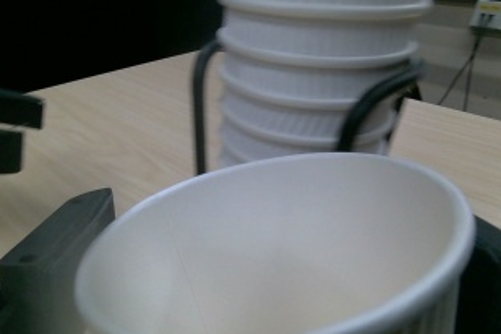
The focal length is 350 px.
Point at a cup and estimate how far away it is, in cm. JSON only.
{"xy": [286, 260], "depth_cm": 9.0}
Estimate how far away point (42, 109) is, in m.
0.252
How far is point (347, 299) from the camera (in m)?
0.088
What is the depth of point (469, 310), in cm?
7.0
